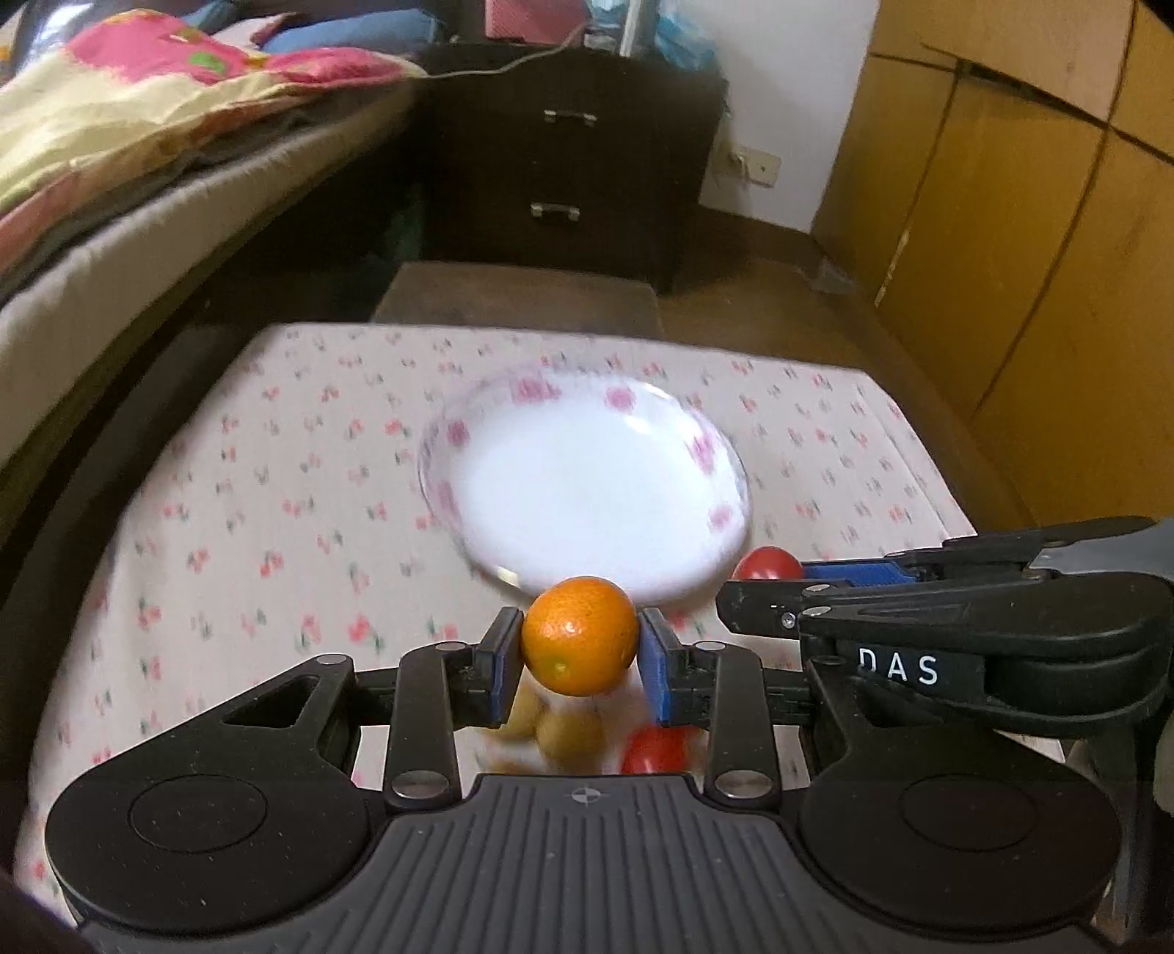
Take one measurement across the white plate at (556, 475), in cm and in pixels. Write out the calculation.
Actual size ≈ 18.2 cm
Edges: (419, 468), (748, 502)
Size in the image = √((748 - 419)² + (502 - 468)²) = 331 px
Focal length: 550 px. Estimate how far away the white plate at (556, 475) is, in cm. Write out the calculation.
Distance = focal length × actual size / size in the image = 550 × 18.2 / 331 = 30.2 cm
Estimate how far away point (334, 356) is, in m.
0.39
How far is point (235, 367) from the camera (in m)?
0.36
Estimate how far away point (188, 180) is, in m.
0.28
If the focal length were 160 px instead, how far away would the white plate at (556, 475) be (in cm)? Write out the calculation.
Distance = focal length × actual size / size in the image = 160 × 18.2 / 331 = 8.8 cm
